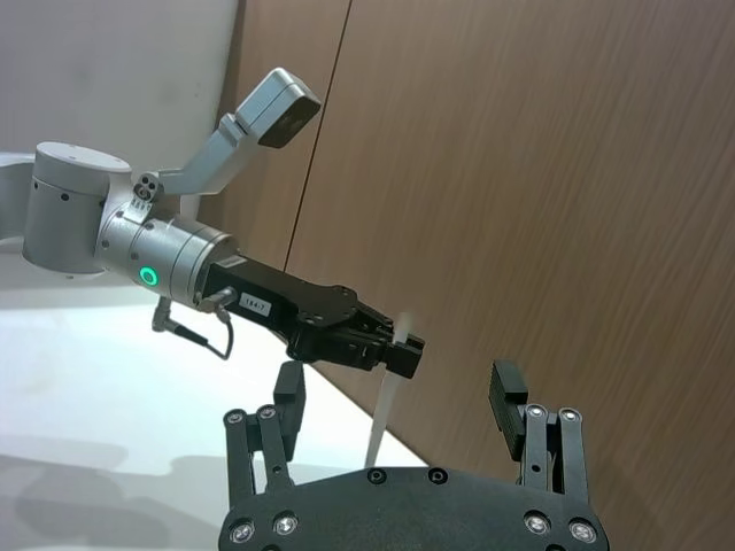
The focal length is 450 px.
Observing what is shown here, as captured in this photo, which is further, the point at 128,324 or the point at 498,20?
the point at 128,324

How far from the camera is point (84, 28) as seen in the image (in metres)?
0.75

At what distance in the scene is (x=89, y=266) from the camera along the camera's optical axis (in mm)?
310

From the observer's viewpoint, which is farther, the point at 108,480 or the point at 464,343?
the point at 464,343

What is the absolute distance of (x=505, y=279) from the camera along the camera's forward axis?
0.50 m

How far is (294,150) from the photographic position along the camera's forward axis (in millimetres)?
769

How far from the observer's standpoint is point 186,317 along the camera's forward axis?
0.77m

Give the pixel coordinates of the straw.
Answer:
(387, 396)

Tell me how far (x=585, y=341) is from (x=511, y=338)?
78mm

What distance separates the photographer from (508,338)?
497mm

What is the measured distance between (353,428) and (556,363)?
0.28 metres

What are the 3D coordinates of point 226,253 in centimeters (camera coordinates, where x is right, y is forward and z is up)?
(-9.7, 30.7, 1.6)

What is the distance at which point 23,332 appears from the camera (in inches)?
23.87

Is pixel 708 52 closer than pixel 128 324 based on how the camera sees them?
Yes

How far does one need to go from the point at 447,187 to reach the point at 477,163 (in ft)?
0.15

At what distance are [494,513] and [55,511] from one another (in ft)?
1.39

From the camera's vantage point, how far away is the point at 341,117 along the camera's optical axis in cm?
68.5

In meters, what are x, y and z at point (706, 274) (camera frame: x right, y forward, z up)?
(0.282, 0.373, 0.001)
